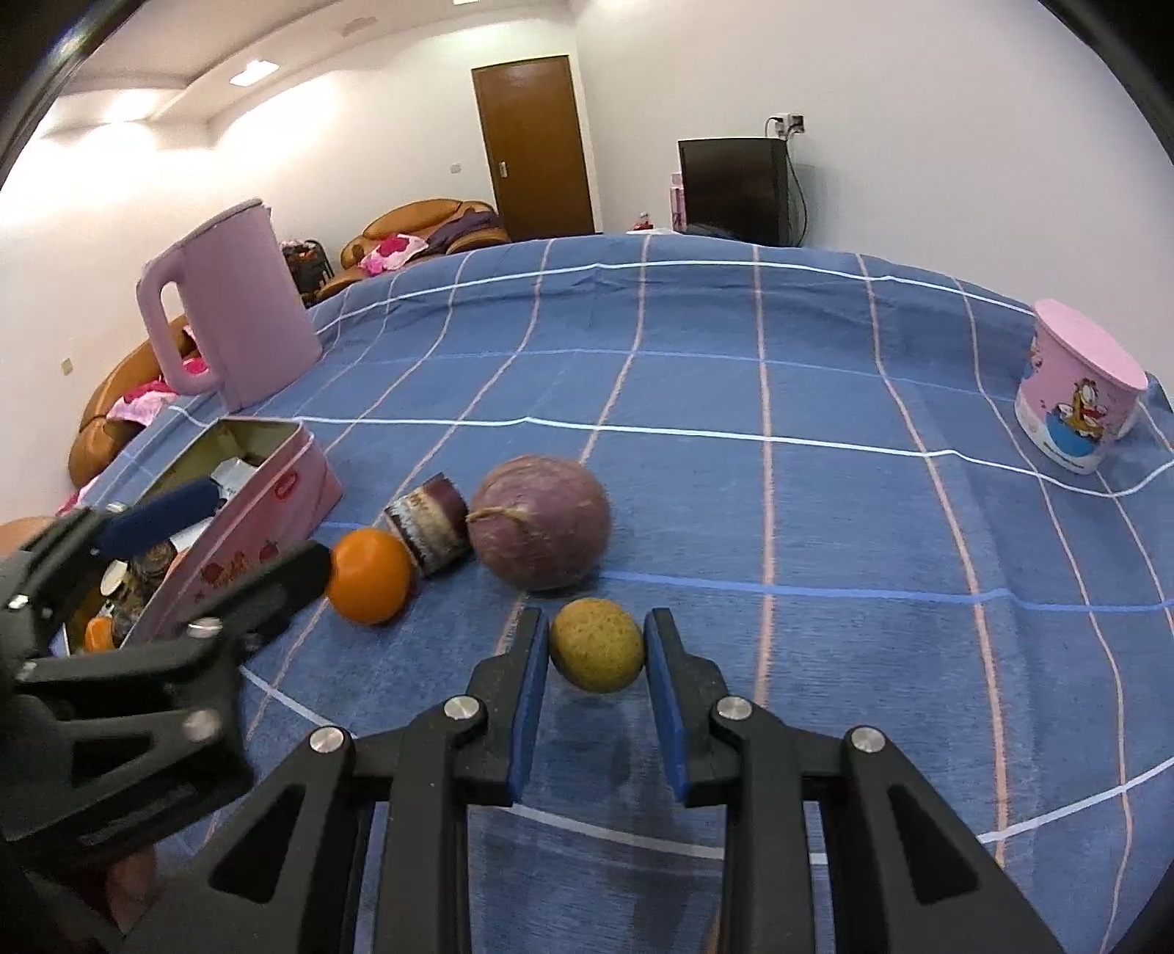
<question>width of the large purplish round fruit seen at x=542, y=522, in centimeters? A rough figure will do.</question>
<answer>5 centimeters.</answer>
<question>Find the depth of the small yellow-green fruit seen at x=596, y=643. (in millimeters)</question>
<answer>109 millimeters.</answer>
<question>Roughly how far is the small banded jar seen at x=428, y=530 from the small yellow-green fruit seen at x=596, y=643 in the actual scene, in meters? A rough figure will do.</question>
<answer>0.09 meters.</answer>
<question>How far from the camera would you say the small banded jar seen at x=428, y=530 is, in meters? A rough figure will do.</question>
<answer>0.16 meters.</answer>
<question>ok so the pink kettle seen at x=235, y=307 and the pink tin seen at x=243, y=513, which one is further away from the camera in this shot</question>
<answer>The pink kettle.</answer>
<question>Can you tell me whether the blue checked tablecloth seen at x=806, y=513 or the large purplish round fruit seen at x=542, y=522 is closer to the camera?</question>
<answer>The large purplish round fruit.</answer>
